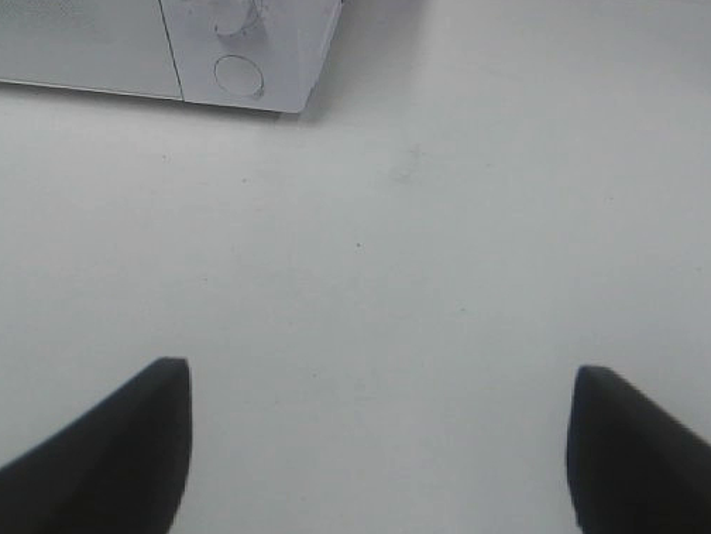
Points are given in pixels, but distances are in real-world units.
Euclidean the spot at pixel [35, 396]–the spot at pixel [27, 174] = 18.1 centimetres
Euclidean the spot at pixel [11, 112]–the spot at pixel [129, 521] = 52.3 centimetres
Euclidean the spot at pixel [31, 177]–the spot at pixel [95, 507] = 46.5 centimetres
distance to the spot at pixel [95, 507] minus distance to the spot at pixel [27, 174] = -41.6 centimetres
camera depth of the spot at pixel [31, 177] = 49.6 centimetres
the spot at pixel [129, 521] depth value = 9.5 centimetres
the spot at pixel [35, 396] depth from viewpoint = 38.8 centimetres
